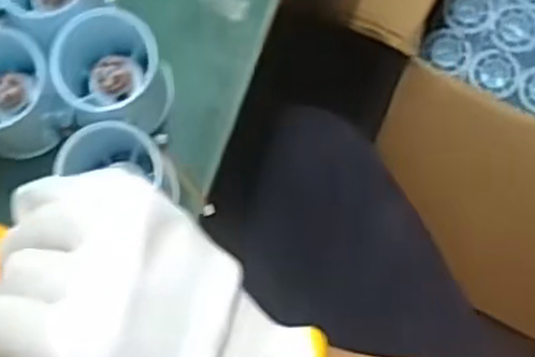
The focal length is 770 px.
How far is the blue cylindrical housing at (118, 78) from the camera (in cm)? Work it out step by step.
Edges: (110, 5), (110, 120)
Physical span ≈ 6.0 cm
Apparent span = 120 - 5 = 115 px
Depth = focal length × physical span / apparent span = 770 × 6.0 / 115 = 40.2 cm
